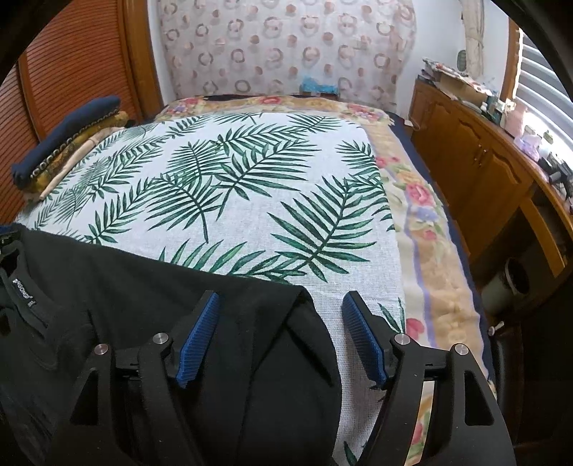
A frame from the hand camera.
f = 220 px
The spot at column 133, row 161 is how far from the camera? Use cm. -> 24
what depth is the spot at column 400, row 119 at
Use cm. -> 108
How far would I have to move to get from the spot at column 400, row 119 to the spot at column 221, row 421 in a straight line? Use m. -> 1.51
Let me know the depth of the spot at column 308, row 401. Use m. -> 0.08
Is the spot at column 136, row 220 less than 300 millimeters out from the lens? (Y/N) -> Y
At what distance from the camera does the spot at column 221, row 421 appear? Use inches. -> 3
